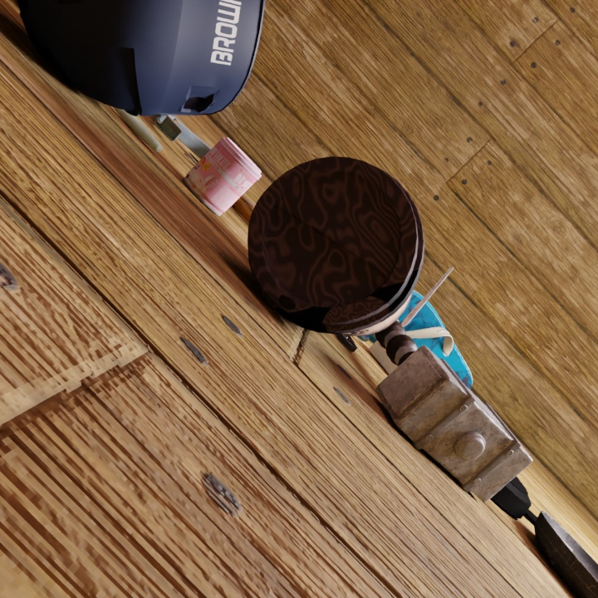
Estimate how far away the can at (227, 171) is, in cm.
94.6
